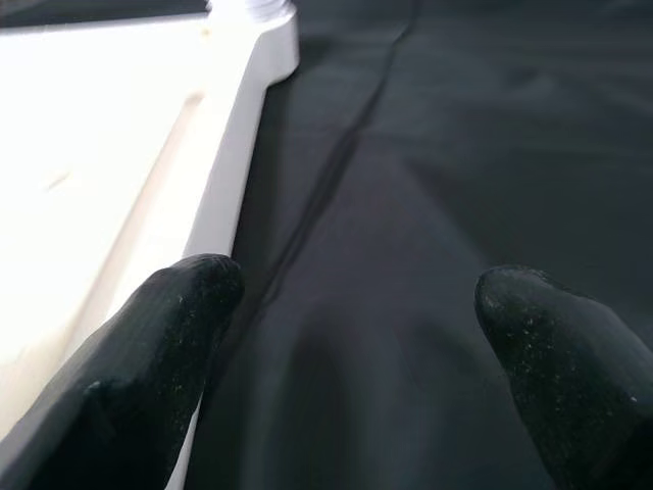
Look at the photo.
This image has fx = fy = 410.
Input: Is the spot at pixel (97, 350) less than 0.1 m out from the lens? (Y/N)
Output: Y
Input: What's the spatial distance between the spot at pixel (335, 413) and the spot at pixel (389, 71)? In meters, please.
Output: 0.264 m
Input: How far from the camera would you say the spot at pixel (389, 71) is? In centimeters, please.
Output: 31.8 cm
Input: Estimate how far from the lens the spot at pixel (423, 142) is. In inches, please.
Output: 9.8 in
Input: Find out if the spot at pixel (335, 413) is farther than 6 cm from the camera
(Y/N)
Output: Y
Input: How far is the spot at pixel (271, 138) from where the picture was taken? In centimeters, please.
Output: 26.3 cm
